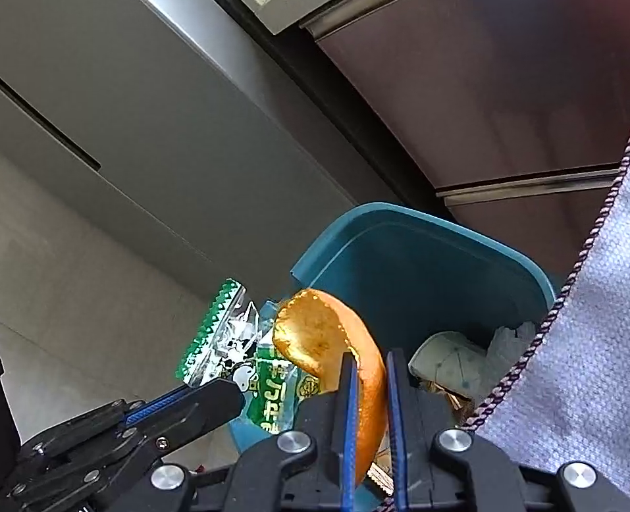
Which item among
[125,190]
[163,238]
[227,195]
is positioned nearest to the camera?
[227,195]

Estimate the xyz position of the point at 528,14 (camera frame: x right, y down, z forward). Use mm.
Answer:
(194, -234, 294)

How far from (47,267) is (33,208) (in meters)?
0.19

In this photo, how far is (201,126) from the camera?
0.51 m

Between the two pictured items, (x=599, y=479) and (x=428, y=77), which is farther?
(x=428, y=77)

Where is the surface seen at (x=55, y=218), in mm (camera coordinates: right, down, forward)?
(-849, -125, 1115)

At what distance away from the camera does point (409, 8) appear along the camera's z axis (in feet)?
1.14

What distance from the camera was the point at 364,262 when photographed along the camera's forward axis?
0.30m

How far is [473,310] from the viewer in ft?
0.91

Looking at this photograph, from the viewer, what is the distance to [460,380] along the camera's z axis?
29.8 cm

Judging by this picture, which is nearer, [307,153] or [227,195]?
[307,153]

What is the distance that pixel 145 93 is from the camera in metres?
0.49

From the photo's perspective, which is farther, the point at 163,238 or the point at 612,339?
the point at 163,238

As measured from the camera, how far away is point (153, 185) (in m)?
0.74

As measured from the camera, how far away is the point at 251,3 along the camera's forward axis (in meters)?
0.41

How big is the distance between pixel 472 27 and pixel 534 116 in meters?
0.13

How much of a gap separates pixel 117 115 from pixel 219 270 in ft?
1.84

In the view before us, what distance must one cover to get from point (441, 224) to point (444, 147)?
33.3 centimetres

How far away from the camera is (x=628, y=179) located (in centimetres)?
9.9

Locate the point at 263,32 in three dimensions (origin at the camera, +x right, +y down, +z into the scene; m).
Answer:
(-0.071, -0.274, 0.442)

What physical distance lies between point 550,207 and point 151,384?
134.8 centimetres

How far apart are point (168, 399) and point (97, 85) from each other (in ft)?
1.76

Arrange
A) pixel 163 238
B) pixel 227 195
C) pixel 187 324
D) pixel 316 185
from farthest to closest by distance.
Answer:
1. pixel 187 324
2. pixel 163 238
3. pixel 227 195
4. pixel 316 185
